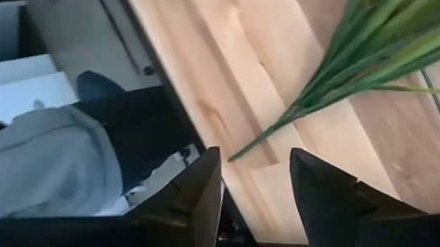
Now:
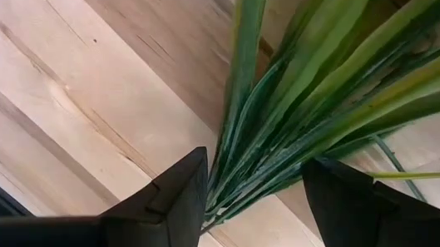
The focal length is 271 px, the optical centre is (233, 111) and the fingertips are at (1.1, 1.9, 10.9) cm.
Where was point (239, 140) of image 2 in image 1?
[335, 53]
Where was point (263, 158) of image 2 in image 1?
[351, 66]
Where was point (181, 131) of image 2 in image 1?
[302, 48]
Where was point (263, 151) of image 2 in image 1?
[352, 62]
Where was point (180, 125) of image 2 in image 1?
[303, 44]
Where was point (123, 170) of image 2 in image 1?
[255, 72]
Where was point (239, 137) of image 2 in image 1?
[335, 51]
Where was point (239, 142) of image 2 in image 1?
[335, 54]
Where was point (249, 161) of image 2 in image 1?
[337, 67]
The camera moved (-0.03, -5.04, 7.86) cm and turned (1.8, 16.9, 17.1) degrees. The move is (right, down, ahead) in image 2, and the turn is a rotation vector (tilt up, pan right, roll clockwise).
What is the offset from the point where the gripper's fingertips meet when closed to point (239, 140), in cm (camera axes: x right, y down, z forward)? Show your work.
Match in image 1: (335, 53)
Lens distortion: small
Without the rotation = (335, 53) rotated by (-1.8, -16.9, -17.1) degrees = (233, 50)
Shift in y = 50 − 140 = -90 px
Pixels from centre = 50 − 111 = -61 px
Depth = (focal length × move down − pixels from centre × move ahead) / shift = (271 × (-5.04) − (-61) × 7.86) / (-90) = (-1365.84 − (-479.46)) / (-90) = -886.38 / (-90) = 9.8 cm
Right of the camera = (x − centre x) × depth / focal length = (239 − 233) × 9.8 / 271 = 0.2 cm
Down from the camera = (y − centre y) × depth / focal length = (140 − 111) × 9.8 / 271 = 1.0 cm
Offset = (right, down, depth) − fingertips = (0.2, 1.0, 9.8) − (1.1, 1.9, 10.9) = (-0.9, -0.9, -1.1) cm
Between the fingers? maybe
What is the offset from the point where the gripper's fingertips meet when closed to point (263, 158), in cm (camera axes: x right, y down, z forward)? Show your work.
Match in image 1: (351, 66)
Lens distortion: small
Without the rotation = (351, 66) rotated by (-1.8, -16.9, -17.1) degrees = (250, 59)
Shift in y = 59 − 158 = -99 px
Pixels from centre = 59 − 111 = -52 px
Depth = (focal length × move down − pixels from centre × move ahead) / shift = (271 × (-5.04) − (-52) × 7.86) / (-99) = (-1365.84 − (-408.72)) / (-99) = -957.12 / (-99) = 9.7 cm
Right of the camera = (x − centre x) × depth / focal length = (263 − 233) × 9.7 / 271 = 1.1 cm
Down from the camera = (y − centre y) × depth / focal length = (158 − 111) × 9.7 / 271 = 1.7 cm
Offset = (right, down, depth) − fingertips = (1.1, 1.7, 9.7) − (1.1, 1.9, 10.9) = (0.0, -0.2, -1.2) cm
Between the fingers? yes
